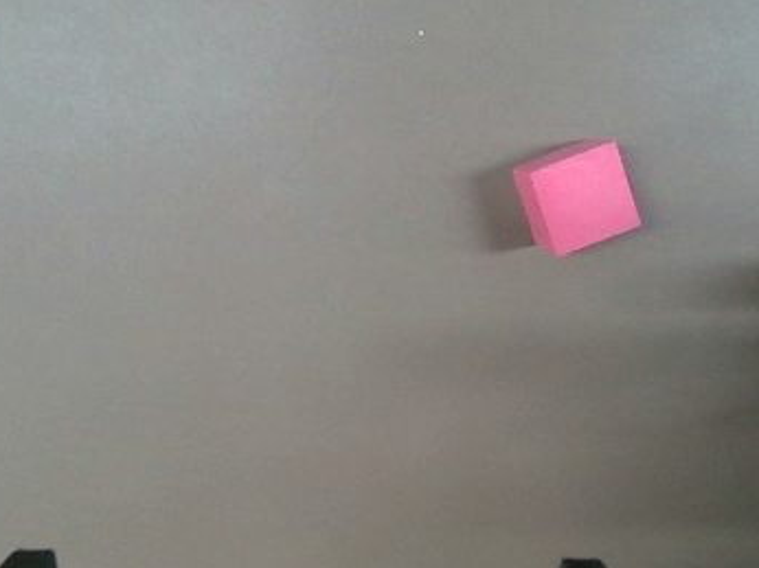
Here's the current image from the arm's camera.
Q: Before I do anything, I need to know how wide the pink cube at (578,198) is. Give it in meters.
A: 0.066
Q: What's the range from the camera to the pink cube at (578,198)? Give it in meters.
A: 0.551
